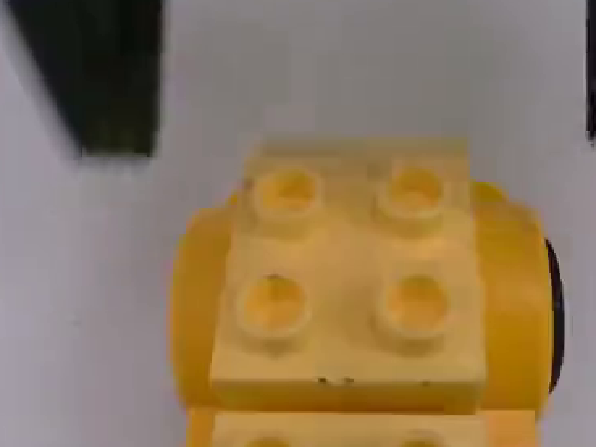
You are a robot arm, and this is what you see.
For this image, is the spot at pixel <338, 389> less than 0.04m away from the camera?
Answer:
No
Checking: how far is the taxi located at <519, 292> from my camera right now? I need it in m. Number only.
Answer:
0.083
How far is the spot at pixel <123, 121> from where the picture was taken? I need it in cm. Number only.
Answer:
7.4
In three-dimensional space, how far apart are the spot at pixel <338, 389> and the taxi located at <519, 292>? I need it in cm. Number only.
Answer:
3.0
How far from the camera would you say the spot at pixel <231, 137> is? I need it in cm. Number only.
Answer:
14.9
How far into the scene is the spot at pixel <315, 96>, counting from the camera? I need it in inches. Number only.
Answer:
6.0
